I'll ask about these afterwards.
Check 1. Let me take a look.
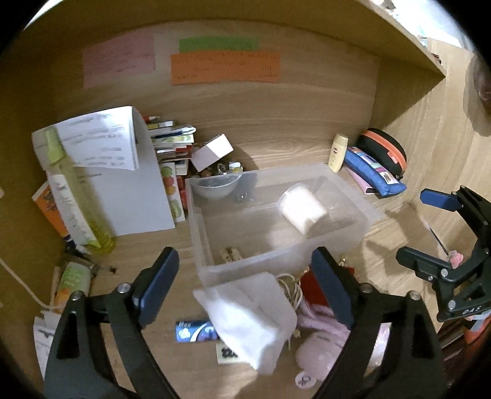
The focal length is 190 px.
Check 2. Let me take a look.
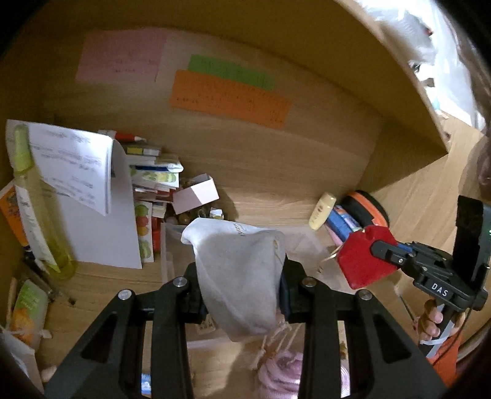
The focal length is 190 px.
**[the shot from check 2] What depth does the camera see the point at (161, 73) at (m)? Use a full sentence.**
The z-distance from the camera to the point at (161, 73) is 0.21 meters.

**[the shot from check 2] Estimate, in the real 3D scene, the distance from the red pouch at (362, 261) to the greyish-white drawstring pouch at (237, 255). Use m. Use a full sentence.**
The actual distance between the red pouch at (362, 261) and the greyish-white drawstring pouch at (237, 255) is close to 0.15 meters.

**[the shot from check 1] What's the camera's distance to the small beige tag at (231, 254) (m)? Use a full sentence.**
The range from the camera to the small beige tag at (231, 254) is 0.25 meters.

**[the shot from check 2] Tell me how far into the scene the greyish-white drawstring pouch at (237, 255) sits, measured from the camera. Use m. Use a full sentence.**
The depth of the greyish-white drawstring pouch at (237, 255) is 0.08 meters.

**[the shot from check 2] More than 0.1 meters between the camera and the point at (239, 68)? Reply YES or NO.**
YES

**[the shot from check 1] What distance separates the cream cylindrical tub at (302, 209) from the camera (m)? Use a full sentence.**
Along the camera's viewing axis, the cream cylindrical tub at (302, 209) is 0.27 meters out.

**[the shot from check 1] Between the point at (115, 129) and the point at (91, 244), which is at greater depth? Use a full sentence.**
Depth comparison of the point at (115, 129) and the point at (91, 244): the farther is the point at (91, 244).

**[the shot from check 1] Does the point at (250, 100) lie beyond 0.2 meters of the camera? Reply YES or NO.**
YES

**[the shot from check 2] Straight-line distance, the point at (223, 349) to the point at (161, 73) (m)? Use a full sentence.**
In the real scene, the point at (223, 349) and the point at (161, 73) are separated by 0.39 meters, point to point.

